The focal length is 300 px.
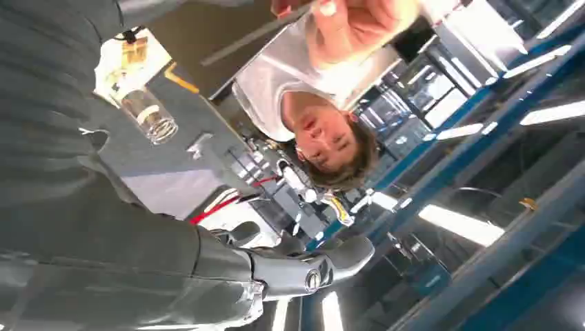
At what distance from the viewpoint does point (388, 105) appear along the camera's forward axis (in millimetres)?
5939

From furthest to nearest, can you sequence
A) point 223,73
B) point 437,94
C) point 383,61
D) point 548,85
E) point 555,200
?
point 437,94 > point 548,85 > point 383,61 > point 555,200 > point 223,73

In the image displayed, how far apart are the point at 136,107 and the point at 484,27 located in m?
6.510

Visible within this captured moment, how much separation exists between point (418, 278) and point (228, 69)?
2.155 meters

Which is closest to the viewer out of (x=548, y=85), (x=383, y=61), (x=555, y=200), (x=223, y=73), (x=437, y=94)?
(x=223, y=73)

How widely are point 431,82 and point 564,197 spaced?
4.197 metres

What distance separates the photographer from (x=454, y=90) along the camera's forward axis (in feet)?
18.701

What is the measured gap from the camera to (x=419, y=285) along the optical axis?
2.023 m

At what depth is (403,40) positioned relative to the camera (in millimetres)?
2868

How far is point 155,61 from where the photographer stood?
25.06 inches

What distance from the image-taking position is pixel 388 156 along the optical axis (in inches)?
235.88

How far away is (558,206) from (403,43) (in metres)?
1.853

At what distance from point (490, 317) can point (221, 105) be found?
2593mm

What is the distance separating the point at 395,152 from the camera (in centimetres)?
596.0

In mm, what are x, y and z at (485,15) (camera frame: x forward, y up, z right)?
(5294, 2731, 3453)

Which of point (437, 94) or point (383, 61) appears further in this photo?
point (437, 94)

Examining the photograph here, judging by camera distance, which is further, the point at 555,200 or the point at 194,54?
the point at 555,200

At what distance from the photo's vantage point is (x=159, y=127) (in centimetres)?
58.1

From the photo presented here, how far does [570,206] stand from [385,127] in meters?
4.025

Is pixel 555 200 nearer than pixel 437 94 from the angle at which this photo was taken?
Yes

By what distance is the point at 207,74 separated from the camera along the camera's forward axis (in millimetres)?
356

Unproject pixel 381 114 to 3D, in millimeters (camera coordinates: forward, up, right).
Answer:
(5972, 1060, 1772)

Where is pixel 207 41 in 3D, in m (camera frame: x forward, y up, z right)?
(0.363, 0.155, -0.104)
